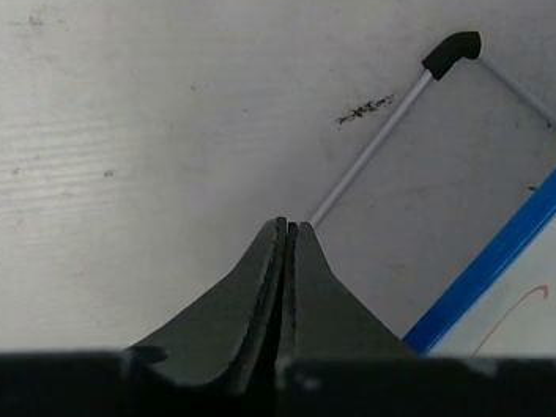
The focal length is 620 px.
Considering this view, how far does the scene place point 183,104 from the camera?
246mm

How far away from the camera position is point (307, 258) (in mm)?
115

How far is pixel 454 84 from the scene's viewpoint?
10.27 inches

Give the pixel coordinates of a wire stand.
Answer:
(452, 57)

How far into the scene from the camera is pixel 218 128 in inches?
9.92

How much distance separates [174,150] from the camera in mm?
253

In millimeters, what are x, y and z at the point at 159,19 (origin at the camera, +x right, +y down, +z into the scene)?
(-44, -71, 232)

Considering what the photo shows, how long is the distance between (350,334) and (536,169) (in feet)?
0.77

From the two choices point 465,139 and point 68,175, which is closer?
point 68,175

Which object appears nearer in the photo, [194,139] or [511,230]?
[511,230]

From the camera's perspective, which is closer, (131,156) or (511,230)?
(511,230)

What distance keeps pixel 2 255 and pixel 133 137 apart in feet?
0.24

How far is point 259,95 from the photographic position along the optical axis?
249 mm

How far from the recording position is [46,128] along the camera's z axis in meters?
0.24

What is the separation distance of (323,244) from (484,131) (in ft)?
0.29

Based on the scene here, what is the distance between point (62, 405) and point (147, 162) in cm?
22.6

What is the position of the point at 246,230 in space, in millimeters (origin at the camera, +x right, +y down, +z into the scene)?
(-13, 9, 272)

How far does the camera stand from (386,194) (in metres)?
0.28
